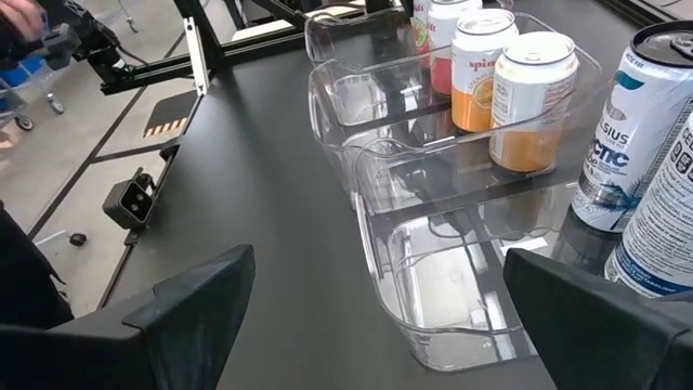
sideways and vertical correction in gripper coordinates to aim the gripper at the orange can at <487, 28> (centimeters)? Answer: right by 12.5; up by 8.9
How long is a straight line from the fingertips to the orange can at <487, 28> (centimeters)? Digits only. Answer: 32.0
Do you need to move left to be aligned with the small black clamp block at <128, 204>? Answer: yes
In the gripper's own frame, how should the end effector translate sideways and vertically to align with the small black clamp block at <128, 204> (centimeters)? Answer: left by 28.1; down by 10.4
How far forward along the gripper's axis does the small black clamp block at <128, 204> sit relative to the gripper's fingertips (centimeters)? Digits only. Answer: 30.2
